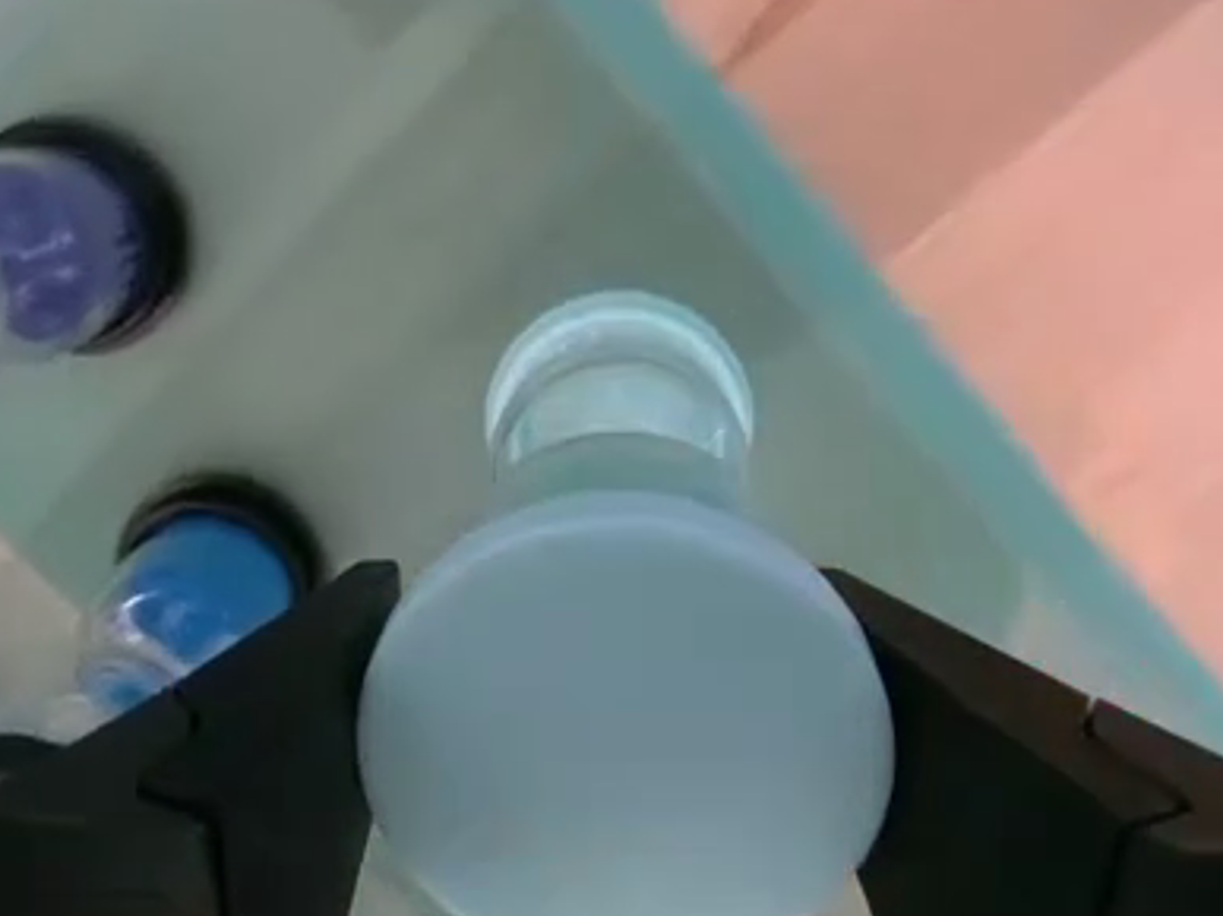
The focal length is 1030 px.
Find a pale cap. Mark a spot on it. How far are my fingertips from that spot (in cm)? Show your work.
Where the fingertips would meet: at (594, 609), depth: about 11.0 cm
Pale cap: at (624, 769), depth: about 8.0 cm
Ahead = object depth - fingertip depth = 8.0 - 11.0 = -3.0 cm
Right of the fingertips: about 0.0 cm
Down from the fingertips: about 0.7 cm
Total distance = sqrt(ahead^2 + right^2 + down^2) = sqrt((-3.0)^2 + 0.0^2 + 0.7^2) = 3.1 cm
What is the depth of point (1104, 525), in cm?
21.0
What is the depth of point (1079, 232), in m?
0.192
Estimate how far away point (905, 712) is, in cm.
8.1
